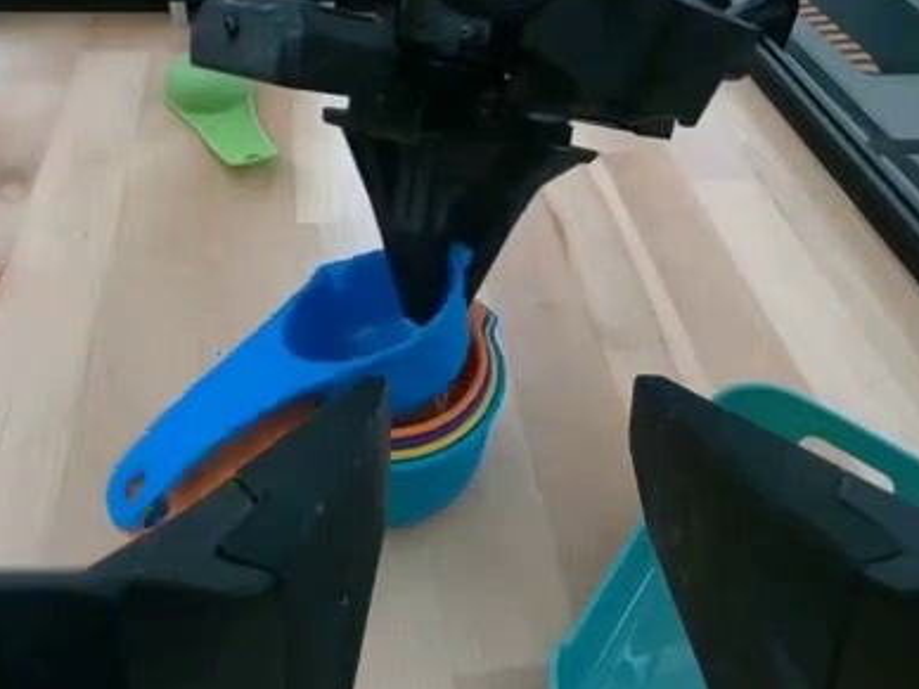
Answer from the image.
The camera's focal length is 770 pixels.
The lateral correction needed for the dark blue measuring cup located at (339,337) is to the left.
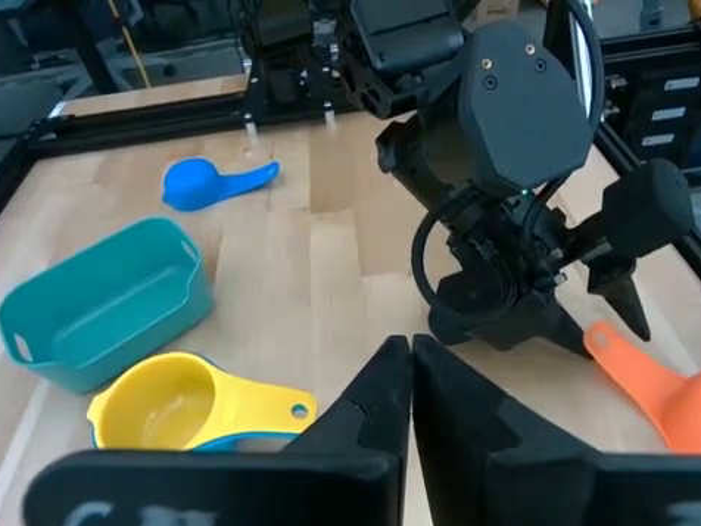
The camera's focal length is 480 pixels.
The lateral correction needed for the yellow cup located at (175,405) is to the left.
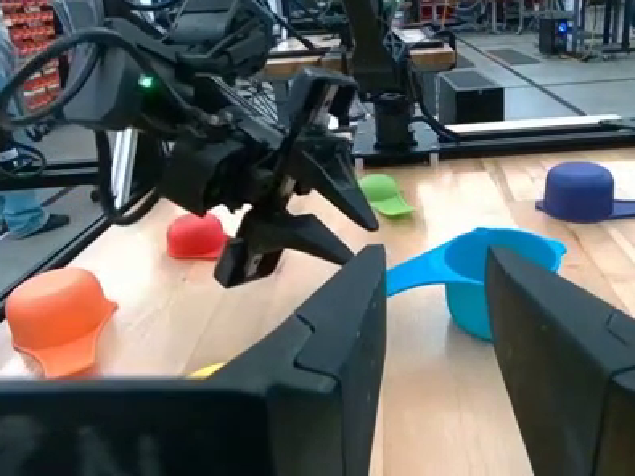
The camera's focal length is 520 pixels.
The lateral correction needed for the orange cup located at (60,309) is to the left.
